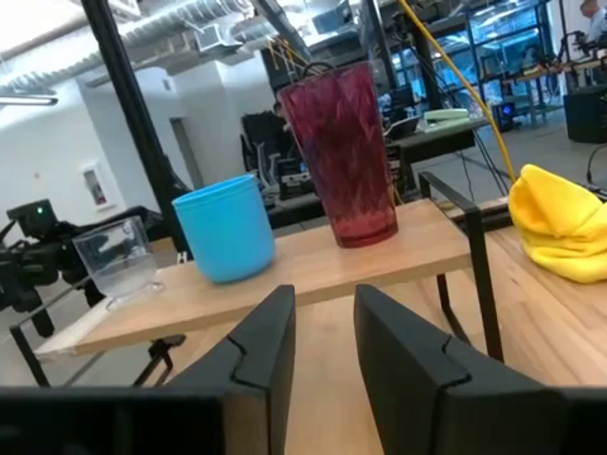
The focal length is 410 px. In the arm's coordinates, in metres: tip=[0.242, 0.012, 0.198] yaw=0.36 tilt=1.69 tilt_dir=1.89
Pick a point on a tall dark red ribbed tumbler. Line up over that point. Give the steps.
Tall dark red ribbed tumbler: pixel (329, 103)
Spot straight below the gripper: below the image
Offset right in the image ≈ 0.041 m
Offset up in the image ≈ 0.267 m
Image right, in the arm's axes = (cos(yaw), sin(yaw)) = (cos(0.36), sin(0.36)) = (0.936, 0.352)
Image up, in the arm's axes = (-sin(yaw), cos(yaw)) = (-0.352, 0.936)
Move = offset right × image right + offset up × image up = 0.041 × (0.936, 0.352) + 0.267 × (-0.352, 0.936) = (-0.056, 0.264) m
New position = tip + move = (0.242, 0.012) + (-0.056, 0.264) = (0.186, 0.276) m
Distance to move = √((-0.056)² + 0.264²) = 0.270 m
Lined up before moving (within 0.02 m)? 0.270 ≥ 0.02, so no
